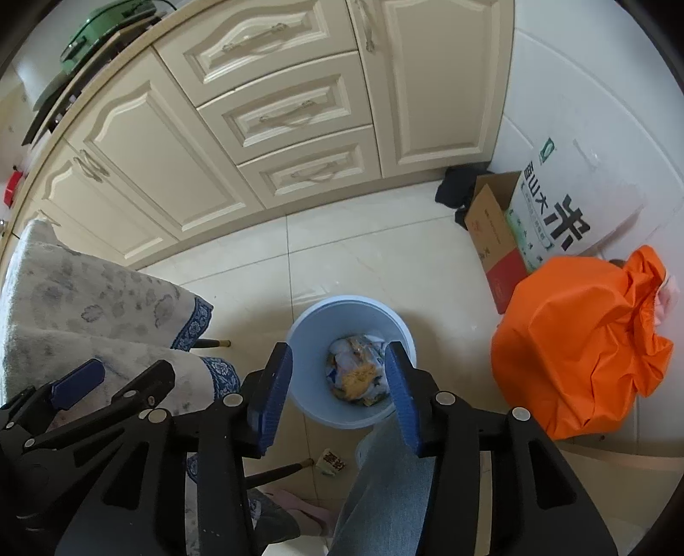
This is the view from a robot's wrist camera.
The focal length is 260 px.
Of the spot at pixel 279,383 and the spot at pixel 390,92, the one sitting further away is the spot at pixel 390,92.
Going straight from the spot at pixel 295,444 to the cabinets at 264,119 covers 34.3 in.
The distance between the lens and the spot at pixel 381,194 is 35.2 in.
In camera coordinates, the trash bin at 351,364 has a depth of 25.5 in.
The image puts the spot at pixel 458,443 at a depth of 2.2 in.
